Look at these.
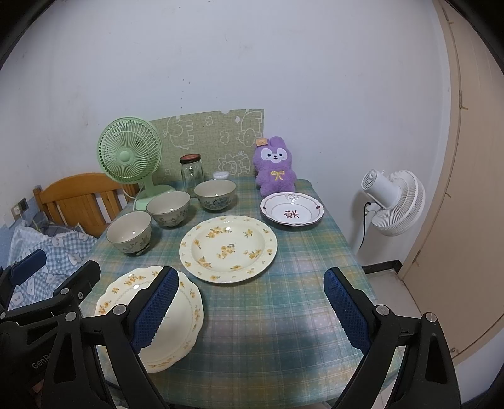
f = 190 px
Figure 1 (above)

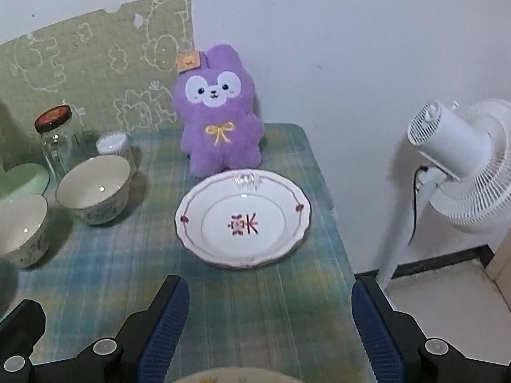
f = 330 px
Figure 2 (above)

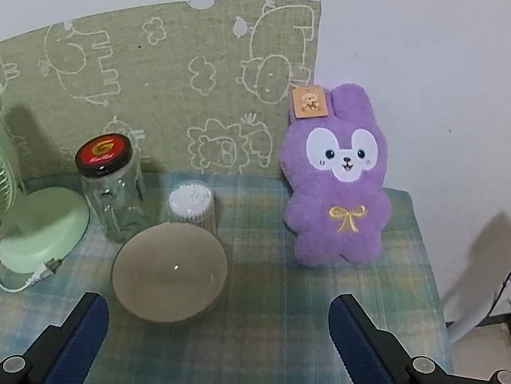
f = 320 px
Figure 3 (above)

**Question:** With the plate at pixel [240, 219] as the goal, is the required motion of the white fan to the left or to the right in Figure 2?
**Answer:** Left.

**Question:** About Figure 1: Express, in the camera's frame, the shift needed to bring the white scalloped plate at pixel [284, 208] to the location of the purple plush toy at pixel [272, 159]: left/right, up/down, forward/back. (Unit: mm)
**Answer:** Left: 28 millimetres, up: 162 millimetres and forward: 58 millimetres.

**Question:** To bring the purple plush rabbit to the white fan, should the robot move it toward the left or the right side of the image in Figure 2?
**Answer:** Right.

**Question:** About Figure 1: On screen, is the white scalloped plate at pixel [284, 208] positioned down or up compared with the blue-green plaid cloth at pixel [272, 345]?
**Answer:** Up.

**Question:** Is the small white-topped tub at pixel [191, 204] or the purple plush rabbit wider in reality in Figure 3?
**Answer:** The purple plush rabbit.

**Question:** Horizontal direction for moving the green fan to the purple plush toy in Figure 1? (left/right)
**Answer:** Right.

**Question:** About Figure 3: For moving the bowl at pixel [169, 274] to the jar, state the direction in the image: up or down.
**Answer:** Up.

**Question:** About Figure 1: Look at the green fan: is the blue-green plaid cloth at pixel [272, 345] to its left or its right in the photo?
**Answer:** Right.

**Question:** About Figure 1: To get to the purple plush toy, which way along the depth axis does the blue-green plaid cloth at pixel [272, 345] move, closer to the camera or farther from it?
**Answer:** Farther.

